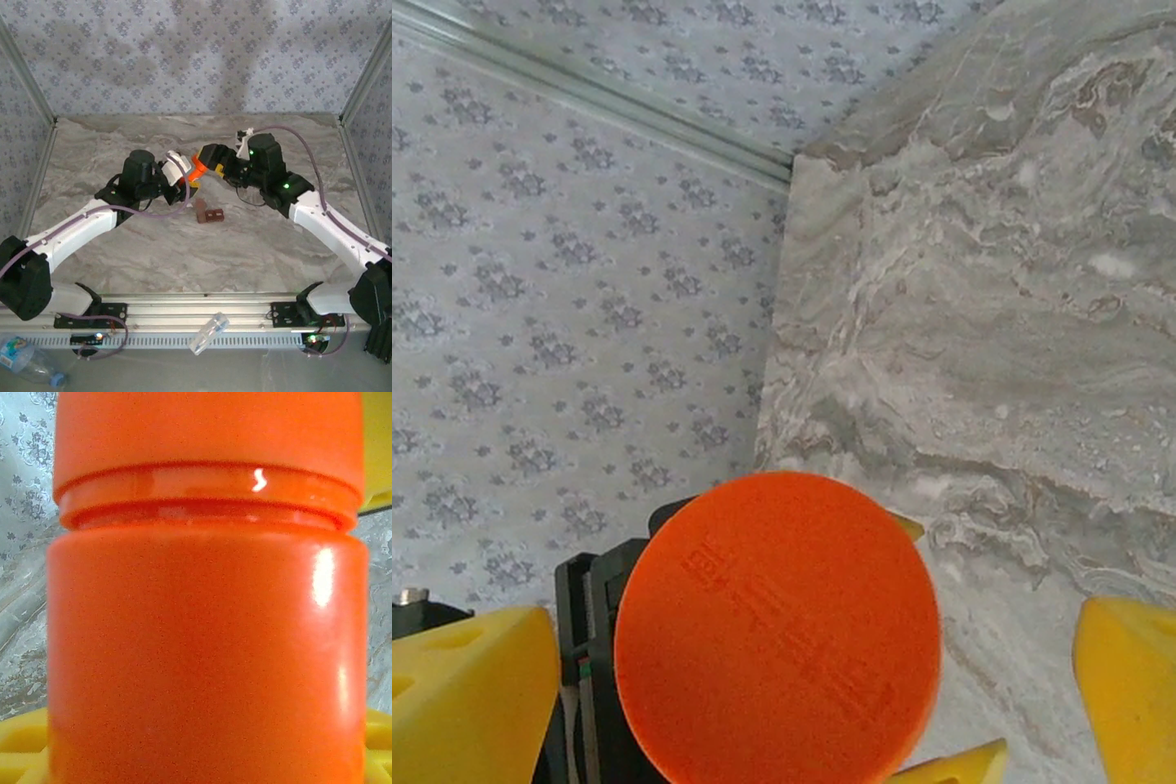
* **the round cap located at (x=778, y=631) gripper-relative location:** 0.5 centimeters to the left, 0.5 centimeters up, 0.4 centimeters back.
